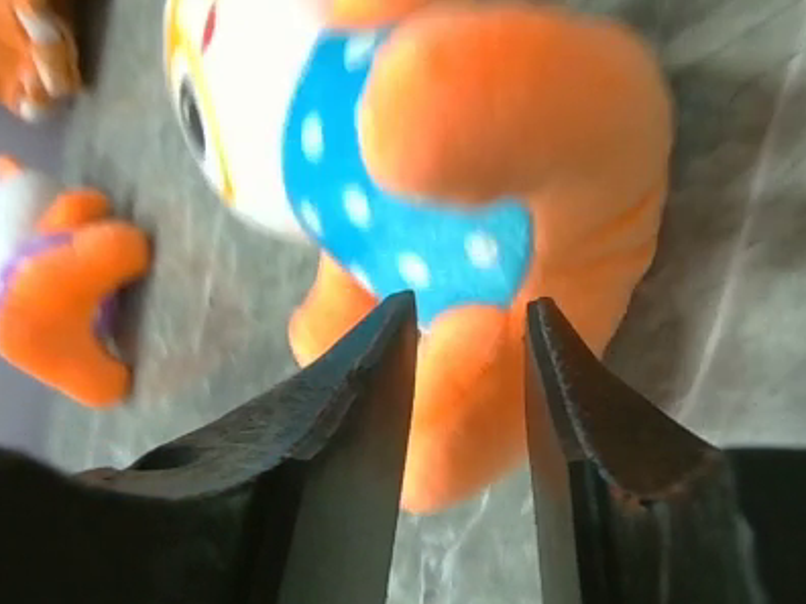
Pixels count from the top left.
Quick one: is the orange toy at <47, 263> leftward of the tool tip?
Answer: yes
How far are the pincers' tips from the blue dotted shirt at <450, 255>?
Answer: 1 in
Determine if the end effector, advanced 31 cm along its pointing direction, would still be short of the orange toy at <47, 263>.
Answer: no
